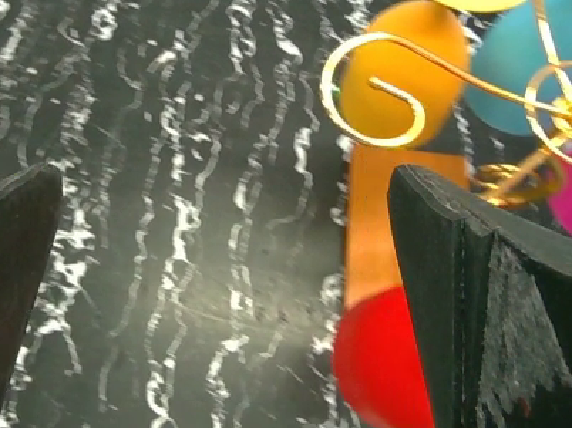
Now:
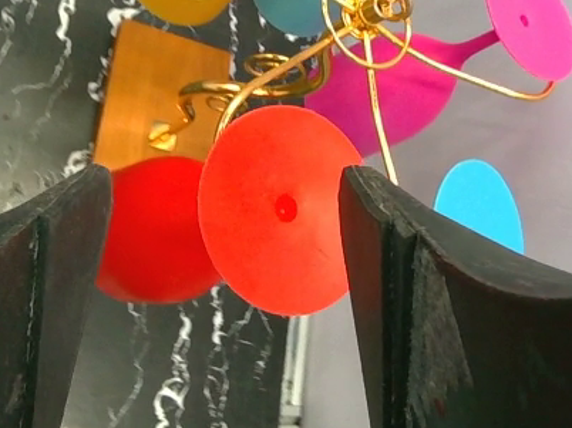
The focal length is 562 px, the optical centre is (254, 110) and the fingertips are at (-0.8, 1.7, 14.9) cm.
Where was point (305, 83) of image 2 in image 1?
[541, 188]
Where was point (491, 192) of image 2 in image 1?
out of view
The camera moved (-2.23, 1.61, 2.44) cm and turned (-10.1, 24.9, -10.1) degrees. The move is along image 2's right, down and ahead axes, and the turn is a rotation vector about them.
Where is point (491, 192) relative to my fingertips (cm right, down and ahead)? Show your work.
In image 1: out of view, so can't triangulate
Depth ≈ 27.6 cm
Right of the camera = (x − centre x) × depth ÷ focal length = (491 − 254) × 27.6 ÷ 562 = 11.6 cm
Down from the camera = (y − centre y) × depth ÷ focal length = (192 − 110) × 27.6 ÷ 562 = 4.0 cm
Offset = (right, down, depth) − fingertips = (11.6, 4.0, 27.6) − (-0.8, 1.7, 14.9) = (12.4, 2.3, 12.7) cm
Is that point where the fingertips would close? no
